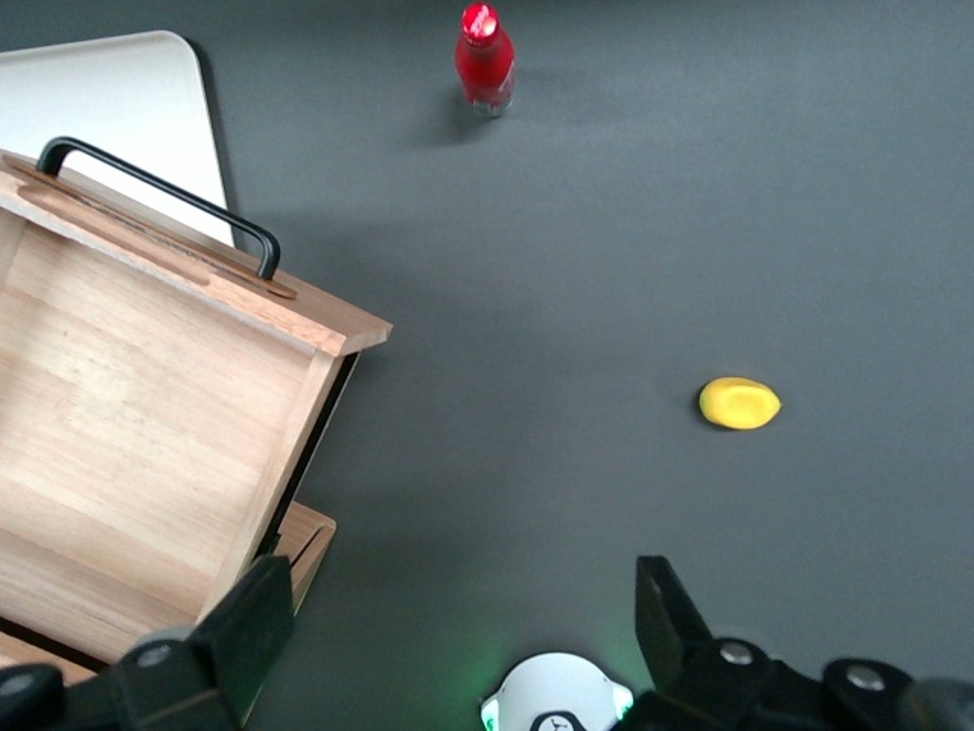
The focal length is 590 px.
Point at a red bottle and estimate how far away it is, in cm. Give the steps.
Location: (484, 49)
Edge pixels: (455, 60), (513, 60)
Apparent span = 513 − 455 = 58 px
True span ≈ 4.9 cm
Distance = focal length × true span / apparent span = 590 × 4.9 / 58 = 49.8 cm
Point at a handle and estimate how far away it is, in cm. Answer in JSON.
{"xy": [55, 151], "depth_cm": 38.6}
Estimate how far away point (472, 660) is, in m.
0.73
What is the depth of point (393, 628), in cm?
72.9
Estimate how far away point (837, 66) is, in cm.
60.9
